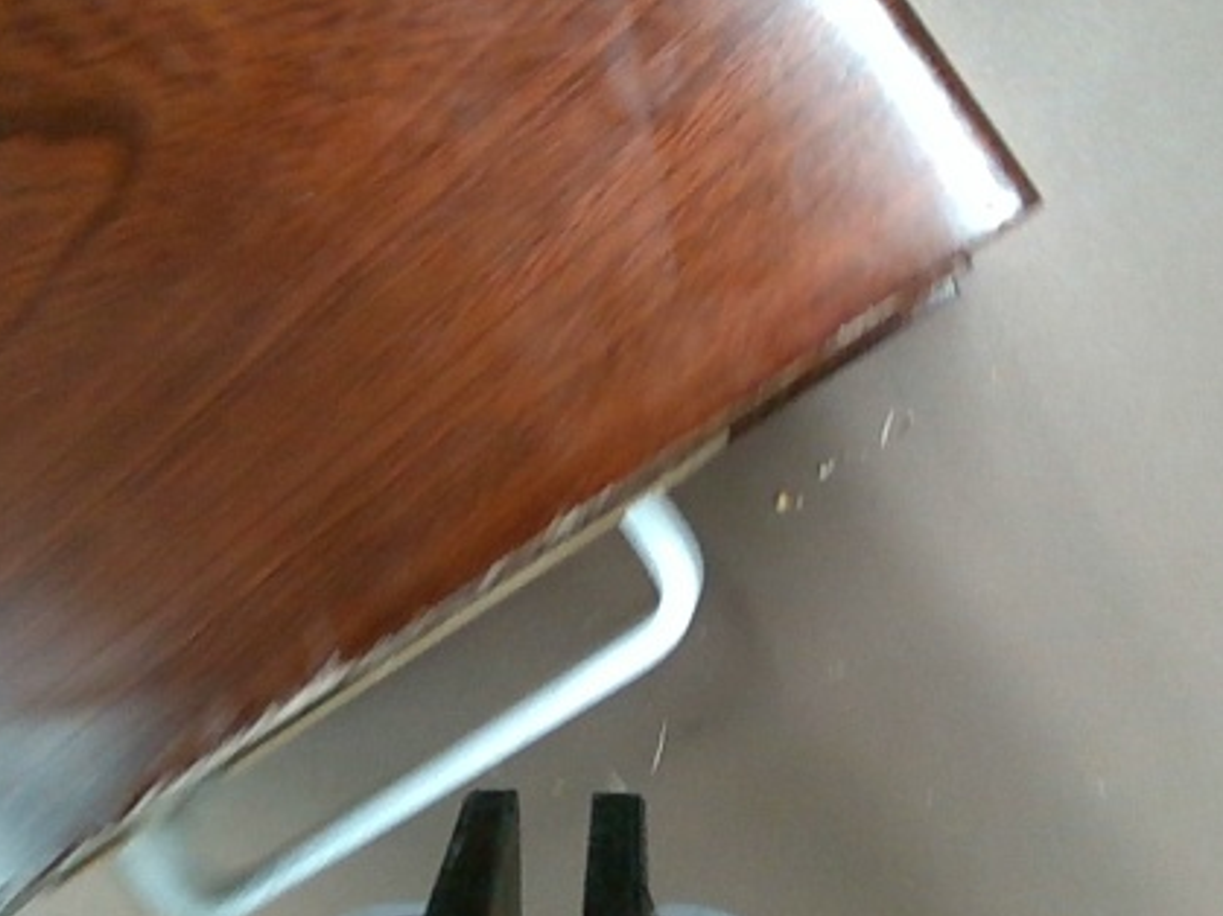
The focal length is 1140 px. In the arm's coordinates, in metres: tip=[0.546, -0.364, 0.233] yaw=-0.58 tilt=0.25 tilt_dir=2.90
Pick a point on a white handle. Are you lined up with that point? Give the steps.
White handle: pixel (661, 541)
Where the gripper would land: (663, 652)
Gap right in the picture ~ 0.000 m
Gap up in the picture ~ 0.025 m
Picture right, in the arm's axes = (cos(yaw), sin(yaw)) = (cos(-0.58), sin(-0.58)) = (0.836, -0.548)
Picture up, in the arm's axes = (-sin(yaw), cos(yaw)) = (0.548, 0.836)
Move = gap right * picture right + gap up * picture up = 0.000 * (0.836, -0.548) + 0.025 * (0.548, 0.836) = (0.014, 0.021) m
New position = tip + move = (0.546, -0.364) + (0.014, 0.021) = (0.560, -0.343) m
Distance to move = sqrt(0.014**2 + 0.021**2) = 0.025 m
Lined up (within 0.02 m)? 0.025 >= 0.02, so no
